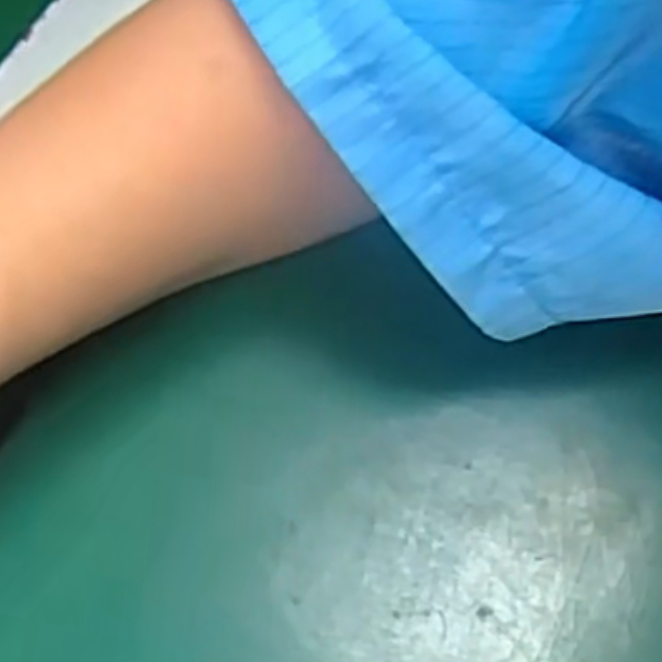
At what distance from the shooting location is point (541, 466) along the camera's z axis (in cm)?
27.9

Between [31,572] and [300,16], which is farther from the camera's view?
[31,572]

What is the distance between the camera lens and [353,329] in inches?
11.00

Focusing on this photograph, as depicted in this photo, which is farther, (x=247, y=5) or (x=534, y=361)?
(x=534, y=361)

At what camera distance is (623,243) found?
9.40 inches

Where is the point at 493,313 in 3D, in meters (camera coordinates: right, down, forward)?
(0.036, -0.003, 0.246)

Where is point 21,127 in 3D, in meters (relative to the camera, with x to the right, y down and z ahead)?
(-0.067, -0.044, 0.232)

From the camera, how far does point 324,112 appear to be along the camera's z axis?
226 mm

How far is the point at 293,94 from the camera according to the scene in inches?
8.91

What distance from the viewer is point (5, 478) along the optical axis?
262mm

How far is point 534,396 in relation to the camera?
28.0 centimetres

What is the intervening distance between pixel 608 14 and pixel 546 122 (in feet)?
0.096

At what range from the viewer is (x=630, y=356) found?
0.909 feet

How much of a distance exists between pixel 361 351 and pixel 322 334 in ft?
0.036

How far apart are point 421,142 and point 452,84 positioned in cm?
1.3

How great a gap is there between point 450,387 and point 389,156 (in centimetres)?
7.6

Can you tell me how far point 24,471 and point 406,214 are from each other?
115 millimetres

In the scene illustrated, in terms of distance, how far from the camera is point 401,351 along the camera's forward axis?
0.921 ft

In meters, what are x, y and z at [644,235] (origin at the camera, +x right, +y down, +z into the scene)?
(0.066, -0.020, 0.240)

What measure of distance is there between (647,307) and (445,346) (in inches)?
1.99
